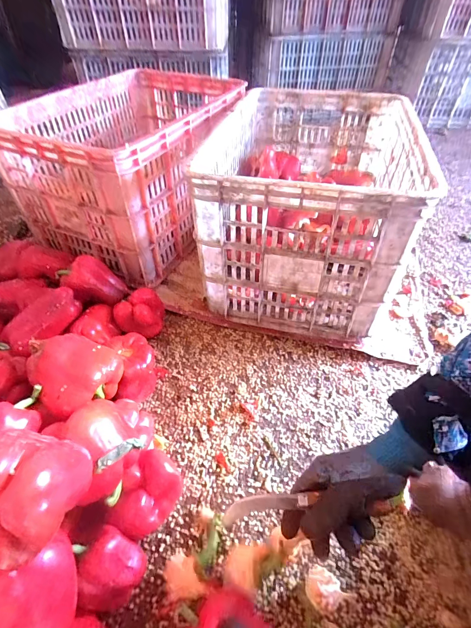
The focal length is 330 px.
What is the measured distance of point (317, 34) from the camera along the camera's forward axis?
1.27 meters

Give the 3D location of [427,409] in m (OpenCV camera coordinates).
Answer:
(0.202, 0.100, 0.346)

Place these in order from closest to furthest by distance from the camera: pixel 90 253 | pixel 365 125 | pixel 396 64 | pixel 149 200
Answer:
pixel 149 200 → pixel 90 253 → pixel 365 125 → pixel 396 64

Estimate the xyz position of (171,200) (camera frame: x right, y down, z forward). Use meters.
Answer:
(-0.131, -0.234, 0.680)

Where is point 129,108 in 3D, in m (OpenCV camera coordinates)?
(-0.303, -0.586, 0.936)

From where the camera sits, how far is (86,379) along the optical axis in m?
0.41

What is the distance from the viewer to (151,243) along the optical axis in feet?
2.16

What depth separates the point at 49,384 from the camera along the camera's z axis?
0.40m

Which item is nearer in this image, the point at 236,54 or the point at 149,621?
the point at 149,621

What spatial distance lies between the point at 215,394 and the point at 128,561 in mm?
254

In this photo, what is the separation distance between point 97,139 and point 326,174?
2.014ft

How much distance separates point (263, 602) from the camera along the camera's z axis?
1.253ft

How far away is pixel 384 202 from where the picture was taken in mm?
419

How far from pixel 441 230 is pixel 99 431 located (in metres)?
0.95

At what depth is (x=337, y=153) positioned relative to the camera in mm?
854

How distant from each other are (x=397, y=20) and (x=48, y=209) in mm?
1540

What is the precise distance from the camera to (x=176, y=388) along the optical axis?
0.57 meters

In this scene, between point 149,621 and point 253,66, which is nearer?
point 149,621

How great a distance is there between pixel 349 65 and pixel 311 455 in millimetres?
1512

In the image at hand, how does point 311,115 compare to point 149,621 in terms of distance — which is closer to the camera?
point 149,621

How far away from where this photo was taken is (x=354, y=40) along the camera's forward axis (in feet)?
4.11

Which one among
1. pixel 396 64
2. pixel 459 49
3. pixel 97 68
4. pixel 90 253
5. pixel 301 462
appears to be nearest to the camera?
pixel 301 462

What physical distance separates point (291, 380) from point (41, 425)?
0.38 meters
